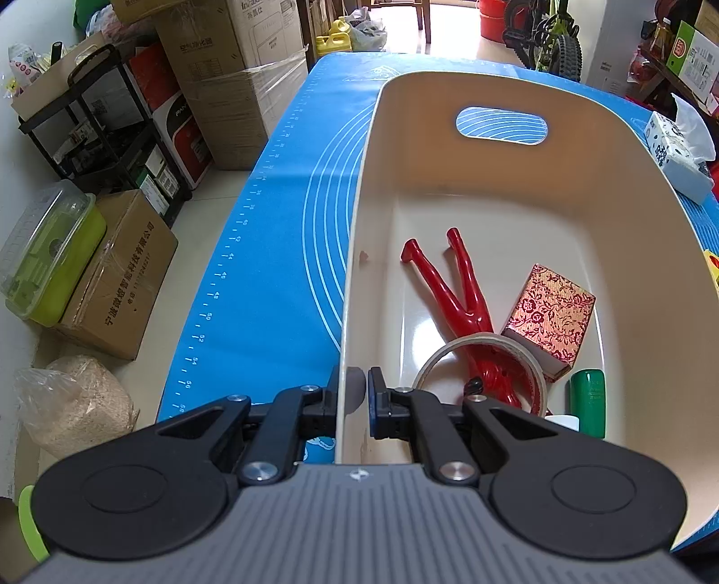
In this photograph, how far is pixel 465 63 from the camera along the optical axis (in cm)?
43.5

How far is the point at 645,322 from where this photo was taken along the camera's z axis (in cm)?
17.0

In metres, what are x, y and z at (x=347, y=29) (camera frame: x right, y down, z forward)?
(-0.070, -1.243, 1.202)

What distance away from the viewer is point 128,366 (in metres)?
0.700

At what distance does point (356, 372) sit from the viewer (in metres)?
0.119

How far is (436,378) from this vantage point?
20.8 centimetres

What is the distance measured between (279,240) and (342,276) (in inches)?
2.60

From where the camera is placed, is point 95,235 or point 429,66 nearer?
point 429,66

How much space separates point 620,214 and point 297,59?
1046mm

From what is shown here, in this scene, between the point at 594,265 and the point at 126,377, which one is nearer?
the point at 594,265

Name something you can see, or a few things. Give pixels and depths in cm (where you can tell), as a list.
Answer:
- cream plastic bin [450,180]: 27.9 cm
- black rack [104,121]
- green cylinder [589,400]: 17.8 cm
- blue mat [279,252]: 27.2 cm
- green-lidded container [50,256]
- tissue box [674,157]

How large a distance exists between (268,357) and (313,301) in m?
0.054

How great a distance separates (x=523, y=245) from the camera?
0.857 feet

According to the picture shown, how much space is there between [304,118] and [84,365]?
0.726 m

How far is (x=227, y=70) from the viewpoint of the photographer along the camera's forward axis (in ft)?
2.204

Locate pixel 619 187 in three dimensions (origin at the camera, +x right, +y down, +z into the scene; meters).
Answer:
(0.201, -0.085, 0.196)

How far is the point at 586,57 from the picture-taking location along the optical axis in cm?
92.2

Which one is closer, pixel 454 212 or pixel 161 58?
pixel 454 212
